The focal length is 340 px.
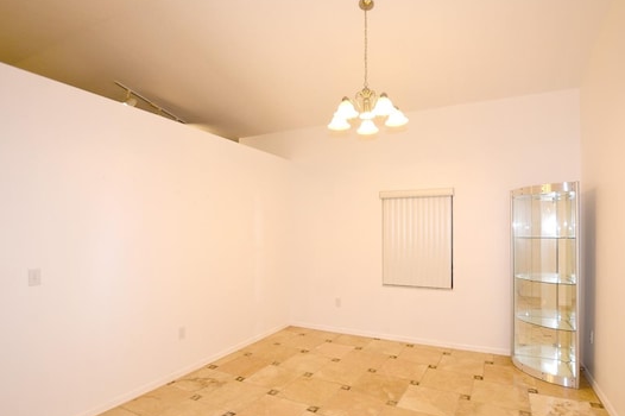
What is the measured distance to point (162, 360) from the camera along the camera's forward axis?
3.36 m

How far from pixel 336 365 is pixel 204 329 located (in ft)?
5.01

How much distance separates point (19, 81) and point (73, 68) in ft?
5.93

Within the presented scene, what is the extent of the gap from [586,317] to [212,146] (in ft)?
14.5

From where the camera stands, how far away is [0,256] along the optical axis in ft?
7.73

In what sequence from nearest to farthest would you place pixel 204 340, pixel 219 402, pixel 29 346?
pixel 29 346
pixel 219 402
pixel 204 340

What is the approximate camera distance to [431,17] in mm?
2960

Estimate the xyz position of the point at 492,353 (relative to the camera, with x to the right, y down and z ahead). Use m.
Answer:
(2.15, 1.73, 3.86)

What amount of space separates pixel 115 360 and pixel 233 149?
2573 mm

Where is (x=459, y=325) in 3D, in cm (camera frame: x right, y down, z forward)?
(184, 146, 409)

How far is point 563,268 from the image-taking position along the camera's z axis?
3.38 metres

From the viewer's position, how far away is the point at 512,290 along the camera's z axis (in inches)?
143

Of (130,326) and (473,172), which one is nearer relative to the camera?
(130,326)

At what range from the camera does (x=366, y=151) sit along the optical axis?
4831 millimetres

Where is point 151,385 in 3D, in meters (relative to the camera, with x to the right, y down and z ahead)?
(-1.50, 1.67, 3.22)

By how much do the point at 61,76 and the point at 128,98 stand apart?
2.25ft

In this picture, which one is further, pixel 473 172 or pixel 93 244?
pixel 473 172

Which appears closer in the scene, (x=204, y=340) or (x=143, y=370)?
(x=143, y=370)

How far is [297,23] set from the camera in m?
3.19

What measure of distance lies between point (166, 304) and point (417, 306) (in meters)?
2.99

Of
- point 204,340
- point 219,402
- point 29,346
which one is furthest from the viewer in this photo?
point 204,340

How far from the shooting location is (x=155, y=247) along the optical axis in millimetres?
3378

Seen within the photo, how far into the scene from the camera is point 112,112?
3.08 meters
